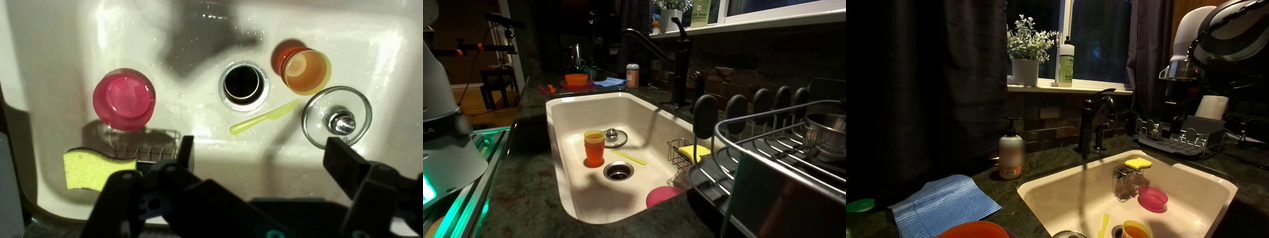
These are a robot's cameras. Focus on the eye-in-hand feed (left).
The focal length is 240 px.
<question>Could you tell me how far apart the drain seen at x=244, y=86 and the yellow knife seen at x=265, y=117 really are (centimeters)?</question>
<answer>8.8 cm</answer>
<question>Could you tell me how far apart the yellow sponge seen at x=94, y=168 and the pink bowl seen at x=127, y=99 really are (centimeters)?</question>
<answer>17.7 cm</answer>
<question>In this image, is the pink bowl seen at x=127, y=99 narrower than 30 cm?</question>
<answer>yep</answer>
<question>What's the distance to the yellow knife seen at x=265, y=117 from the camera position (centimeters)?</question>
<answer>56.3 cm</answer>
